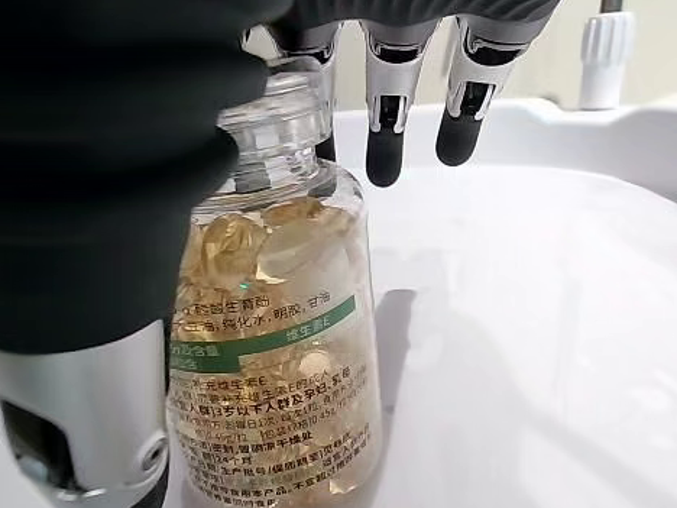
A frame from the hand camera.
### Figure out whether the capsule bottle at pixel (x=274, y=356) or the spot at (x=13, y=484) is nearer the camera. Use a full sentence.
When the spot at (x=13, y=484) and the capsule bottle at pixel (x=274, y=356) are compared by distance to the camera, the closer is the capsule bottle at pixel (x=274, y=356).

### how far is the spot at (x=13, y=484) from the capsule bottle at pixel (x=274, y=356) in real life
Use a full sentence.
Going straight from the capsule bottle at pixel (x=274, y=356) to the spot at (x=13, y=484) covers 3.5 inches.

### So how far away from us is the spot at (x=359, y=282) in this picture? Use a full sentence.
The z-distance from the camera to the spot at (x=359, y=282) is 3.9 inches.

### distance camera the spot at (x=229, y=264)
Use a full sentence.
The camera is separated from the spot at (x=229, y=264) by 3.6 inches.

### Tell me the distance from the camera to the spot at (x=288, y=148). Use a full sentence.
The spot at (x=288, y=148) appears at a camera distance of 3.7 inches.

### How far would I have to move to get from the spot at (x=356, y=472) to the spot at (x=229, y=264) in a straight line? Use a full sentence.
The spot at (x=229, y=264) lies at a distance from the spot at (x=356, y=472) of about 2.4 inches.

